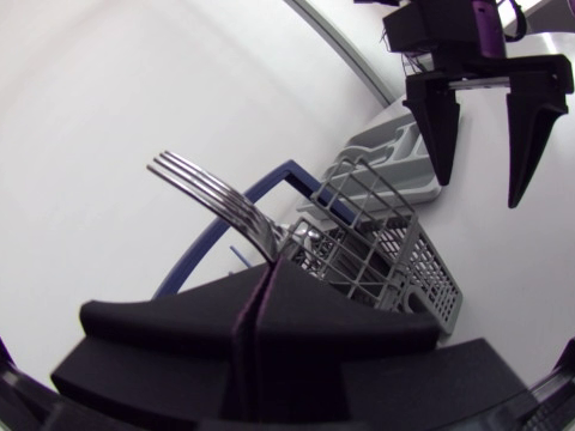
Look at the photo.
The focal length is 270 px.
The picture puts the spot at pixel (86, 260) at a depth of 58.2 centimeters.
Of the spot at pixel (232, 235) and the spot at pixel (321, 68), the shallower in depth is the spot at pixel (232, 235).
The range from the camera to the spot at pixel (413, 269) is 18.4 centimeters.
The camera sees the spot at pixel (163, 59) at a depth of 74.4 centimeters.
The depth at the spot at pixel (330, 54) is 113.4 centimeters.
